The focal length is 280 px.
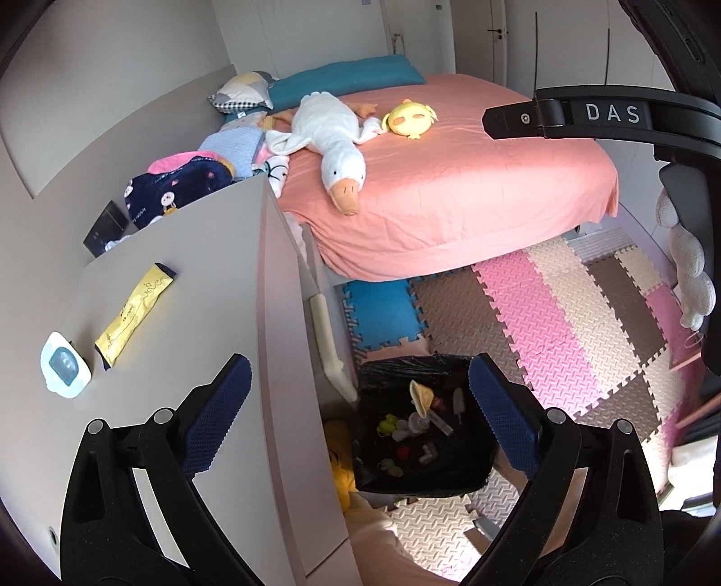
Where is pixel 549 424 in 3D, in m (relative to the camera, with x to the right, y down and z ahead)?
(0.055, 0.040, 0.060)

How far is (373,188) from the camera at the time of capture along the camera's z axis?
794 millimetres

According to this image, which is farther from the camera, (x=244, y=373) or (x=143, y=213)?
(x=143, y=213)

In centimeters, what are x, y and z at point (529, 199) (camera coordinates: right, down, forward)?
(62.8, -33.1, 86.8)

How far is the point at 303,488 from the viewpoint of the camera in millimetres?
182

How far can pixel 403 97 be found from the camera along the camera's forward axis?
133.9 cm

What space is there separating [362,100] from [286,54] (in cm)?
146.2

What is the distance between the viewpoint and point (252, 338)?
0.21m

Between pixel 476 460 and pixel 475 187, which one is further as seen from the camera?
pixel 475 187

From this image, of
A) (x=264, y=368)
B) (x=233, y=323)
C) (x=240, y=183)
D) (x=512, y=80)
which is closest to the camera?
(x=264, y=368)

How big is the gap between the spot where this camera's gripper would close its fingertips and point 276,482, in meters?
0.11

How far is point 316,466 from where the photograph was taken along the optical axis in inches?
9.26

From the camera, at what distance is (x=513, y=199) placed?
33.93 inches

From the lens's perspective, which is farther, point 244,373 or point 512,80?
point 512,80

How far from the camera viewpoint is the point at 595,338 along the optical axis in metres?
0.80

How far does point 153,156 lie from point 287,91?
1119mm

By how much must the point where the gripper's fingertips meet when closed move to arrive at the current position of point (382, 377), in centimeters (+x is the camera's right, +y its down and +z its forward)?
(5.7, 20.9, 59.9)

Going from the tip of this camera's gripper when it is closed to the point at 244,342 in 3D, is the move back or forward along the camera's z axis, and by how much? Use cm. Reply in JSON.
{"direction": "forward", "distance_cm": 8.3}

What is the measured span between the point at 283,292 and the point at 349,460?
2.061 feet

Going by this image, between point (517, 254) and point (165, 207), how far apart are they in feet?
4.29

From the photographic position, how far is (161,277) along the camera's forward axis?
0.844 ft

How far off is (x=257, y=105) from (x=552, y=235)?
1810 mm

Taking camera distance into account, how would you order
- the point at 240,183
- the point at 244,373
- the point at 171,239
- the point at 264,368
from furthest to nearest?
the point at 240,183, the point at 171,239, the point at 264,368, the point at 244,373

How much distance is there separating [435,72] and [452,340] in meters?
4.10

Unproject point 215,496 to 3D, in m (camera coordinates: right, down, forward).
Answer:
(-0.105, 0.151, 0.137)

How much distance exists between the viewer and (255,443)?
162 mm

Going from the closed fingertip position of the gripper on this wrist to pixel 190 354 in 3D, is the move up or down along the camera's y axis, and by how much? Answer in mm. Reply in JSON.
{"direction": "down", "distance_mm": 26}
